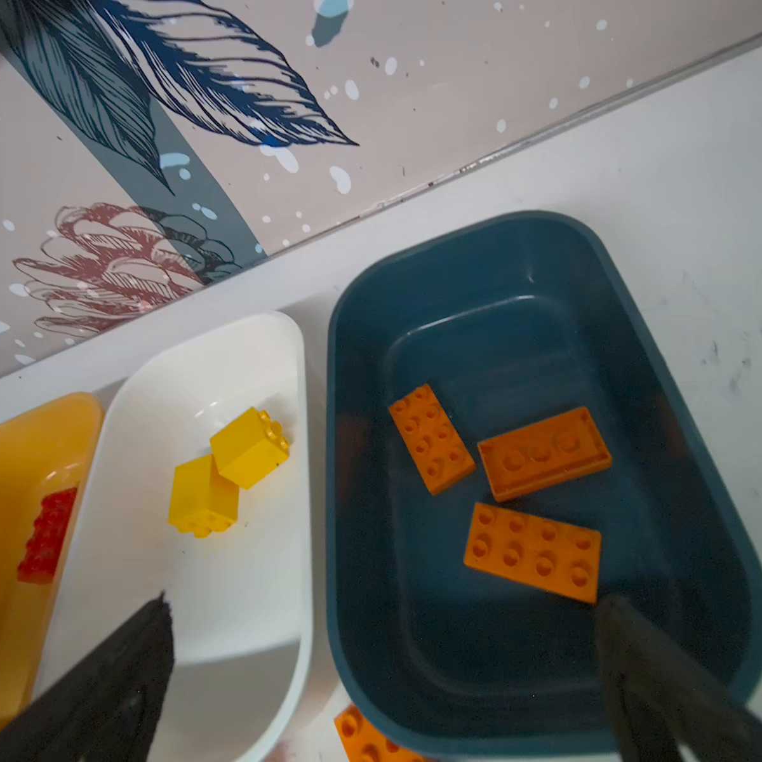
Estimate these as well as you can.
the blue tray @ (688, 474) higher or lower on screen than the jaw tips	Higher.
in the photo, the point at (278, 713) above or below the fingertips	Below.
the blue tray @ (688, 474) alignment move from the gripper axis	Right: 12.3 centimeters; down: 2.3 centimeters.
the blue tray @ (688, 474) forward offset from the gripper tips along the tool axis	7.8 centimeters.
